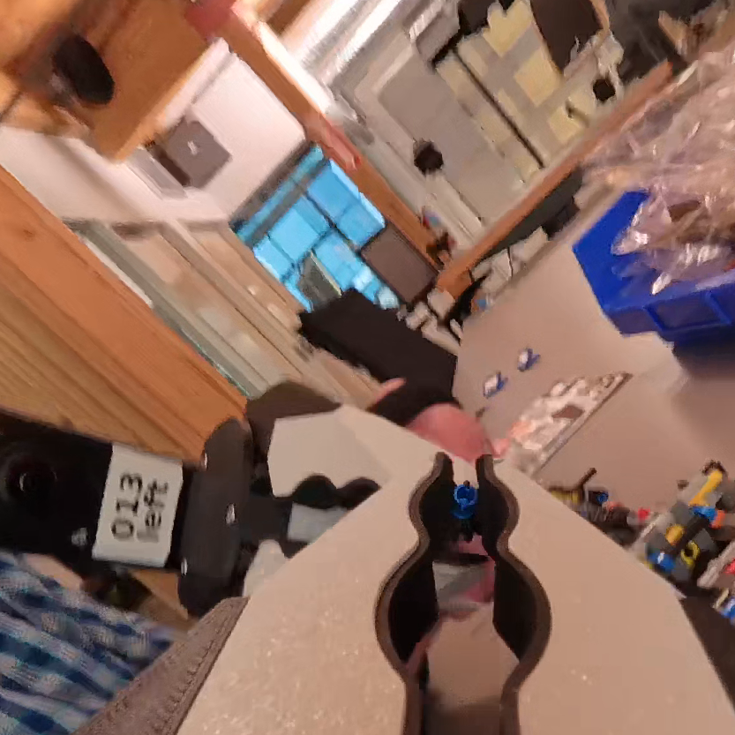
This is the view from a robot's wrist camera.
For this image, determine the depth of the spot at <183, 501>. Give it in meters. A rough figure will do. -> around 0.28 m
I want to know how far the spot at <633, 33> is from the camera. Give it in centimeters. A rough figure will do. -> around 536 cm
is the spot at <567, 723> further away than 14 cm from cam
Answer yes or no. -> no
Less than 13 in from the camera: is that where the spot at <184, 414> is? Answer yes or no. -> no
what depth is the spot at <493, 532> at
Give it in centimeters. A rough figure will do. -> around 12 cm
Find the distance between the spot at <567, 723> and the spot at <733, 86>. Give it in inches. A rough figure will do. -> around 16 in
